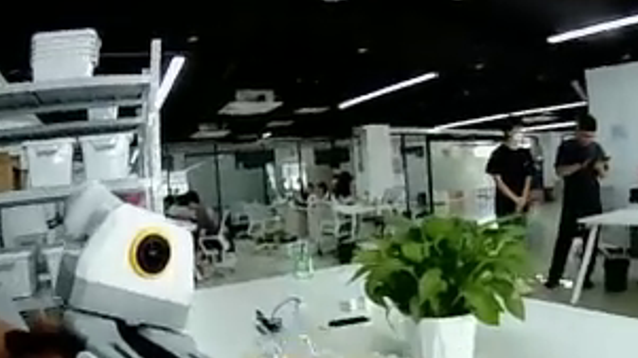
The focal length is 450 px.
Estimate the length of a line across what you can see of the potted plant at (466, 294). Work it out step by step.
Real span: about 31.4 cm
Endpoints: (367, 294), (520, 294)
Apparent span = 520 - 367 = 153 px
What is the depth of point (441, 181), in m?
5.92
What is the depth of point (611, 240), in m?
4.30
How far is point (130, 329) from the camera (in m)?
0.20
